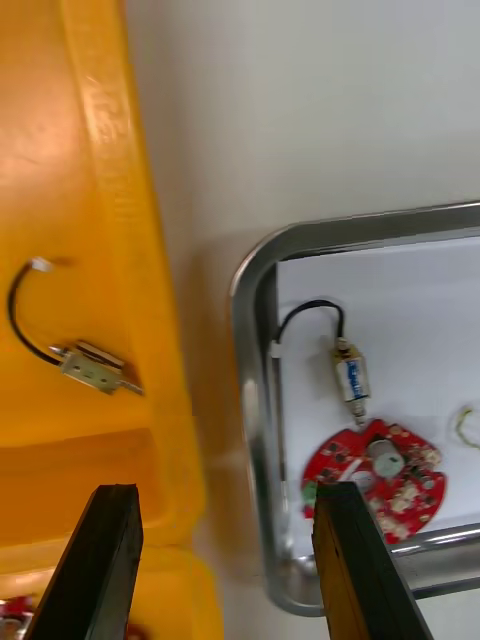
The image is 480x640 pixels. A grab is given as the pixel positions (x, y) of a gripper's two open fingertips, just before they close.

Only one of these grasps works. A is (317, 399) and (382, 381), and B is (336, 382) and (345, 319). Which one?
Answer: A

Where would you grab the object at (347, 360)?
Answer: [[317, 392], [379, 373]]

